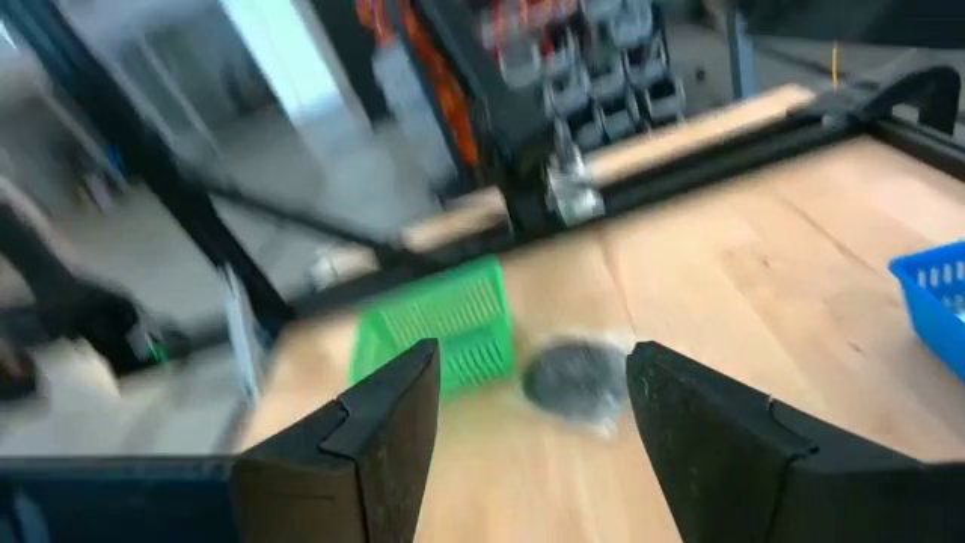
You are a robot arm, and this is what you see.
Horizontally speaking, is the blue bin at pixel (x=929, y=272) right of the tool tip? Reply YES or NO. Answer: YES
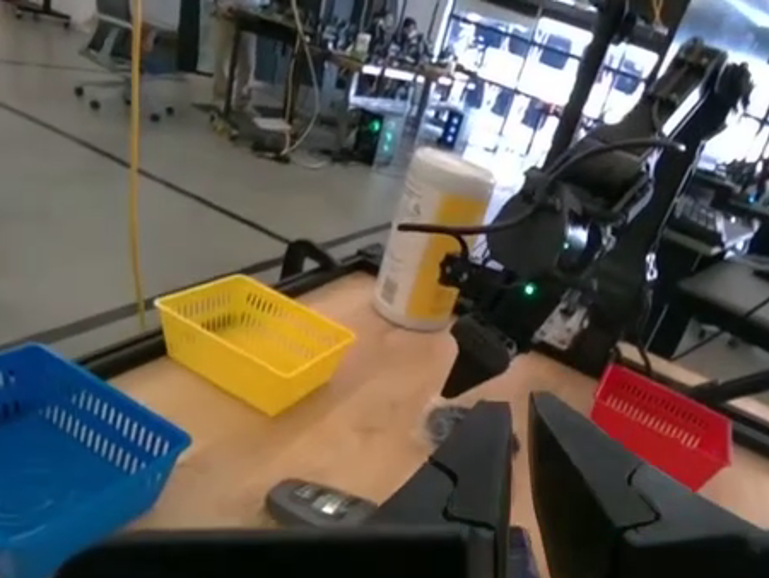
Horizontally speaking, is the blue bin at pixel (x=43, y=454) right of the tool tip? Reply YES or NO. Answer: NO
